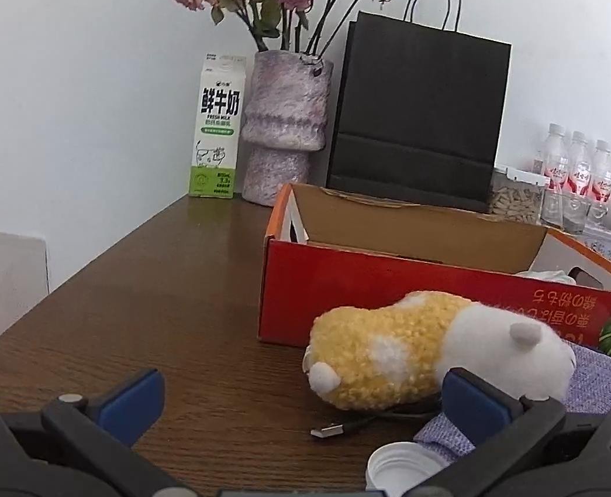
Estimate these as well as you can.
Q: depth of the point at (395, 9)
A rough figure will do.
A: Its depth is about 0.67 m.
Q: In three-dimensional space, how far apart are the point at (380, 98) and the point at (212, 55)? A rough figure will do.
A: It comes to 0.28 m.
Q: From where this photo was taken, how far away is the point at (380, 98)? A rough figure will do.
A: About 0.63 m from the camera.
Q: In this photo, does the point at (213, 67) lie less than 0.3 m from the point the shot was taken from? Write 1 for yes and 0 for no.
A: 0
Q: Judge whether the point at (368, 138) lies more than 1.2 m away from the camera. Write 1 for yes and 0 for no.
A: 0
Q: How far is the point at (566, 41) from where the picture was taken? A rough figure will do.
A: 0.68 m from the camera.
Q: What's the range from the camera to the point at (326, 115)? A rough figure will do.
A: I'd say 0.67 m.
